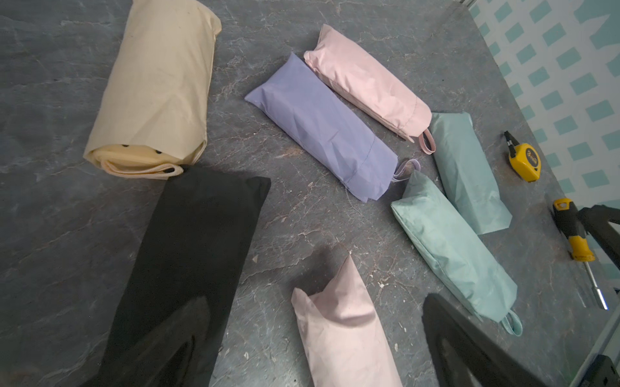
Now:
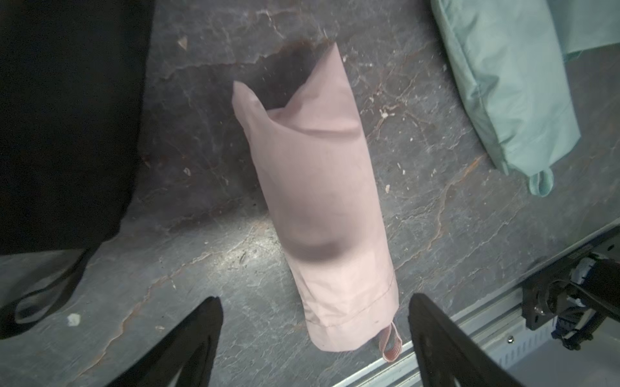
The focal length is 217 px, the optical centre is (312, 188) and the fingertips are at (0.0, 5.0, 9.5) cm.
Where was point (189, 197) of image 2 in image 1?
[245, 380]
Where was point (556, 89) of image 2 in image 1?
[485, 259]
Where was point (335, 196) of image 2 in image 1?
[368, 369]
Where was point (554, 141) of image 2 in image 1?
[501, 292]
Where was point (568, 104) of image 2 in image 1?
[497, 266]
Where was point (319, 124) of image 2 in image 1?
[350, 313]
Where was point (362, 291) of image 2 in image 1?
out of view
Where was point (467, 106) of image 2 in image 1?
[435, 272]
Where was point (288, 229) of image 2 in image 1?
out of view
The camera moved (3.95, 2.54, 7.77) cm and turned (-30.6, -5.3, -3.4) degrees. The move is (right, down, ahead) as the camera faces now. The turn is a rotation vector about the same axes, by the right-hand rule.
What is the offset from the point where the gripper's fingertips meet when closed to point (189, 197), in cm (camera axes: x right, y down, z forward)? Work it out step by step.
Match in image 1: (245, 380)
Lens distortion: small
Corrected for the turn = (245, 380) rotated by (30.6, 5.3, 3.4) degrees = (274, 225)
Shift in x = 274 - 189 = 85 px
Pixels from centre = 274 - 312 = -38 px
Depth = (focal length * move right - pixels from centre * move ahead) / shift = (217 * 3.95 - (-38) * 7.77) / 85 = (857.15 - (-295.26)) / 85 = 1152.41 / 85 = 13.6 cm
Right of the camera = (x - centre x) * depth / focal length = (189 - 312) * 13.6 / 217 = -7.7 cm
Down from the camera = (y - centre y) * depth / focal length = (197 - 188) * 13.6 / 217 = 0.6 cm
From the fingertips = (right, down, depth) - fingertips = (-7.7, 0.6, 13.6) - (0.0, 5.0, 9.5) = (-7.7, -4.4, 4.1) cm
If I closed now, would that point be between the fingertips? no
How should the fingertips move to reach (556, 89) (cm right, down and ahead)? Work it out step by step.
Match in image 1: (485, 259)
Lens distortion: small, but non-square pixels can throw off triangulation
Estimated depth: about 16.0 cm
Right of the camera: about 18.1 cm
Down from the camera: about -6.8 cm
From the fingertips = (right, down, depth) - fingertips = (18.1, -6.8, 16.0) - (0.0, 5.0, 9.5) = (18.1, -11.8, 6.5) cm
If I closed now, would that point be between the fingertips? no
